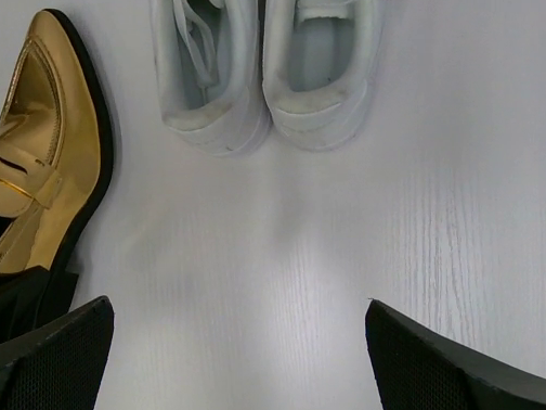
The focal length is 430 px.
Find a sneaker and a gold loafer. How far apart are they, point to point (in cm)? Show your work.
Sneaker: at (322, 37), depth ≈ 30.8 cm
Gold loafer: at (35, 183), depth ≈ 33.0 cm
Difference in the image plane ≈ 24.4 cm
Depth difference = 33.0 - 30.8 = 2.2 cm
Distance = √(difference in the image plane² + depth difference²) = √(24.4² + 2.2²) = 24.5 cm
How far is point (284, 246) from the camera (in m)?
0.364
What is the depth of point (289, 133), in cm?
27.8
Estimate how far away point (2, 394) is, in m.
0.082
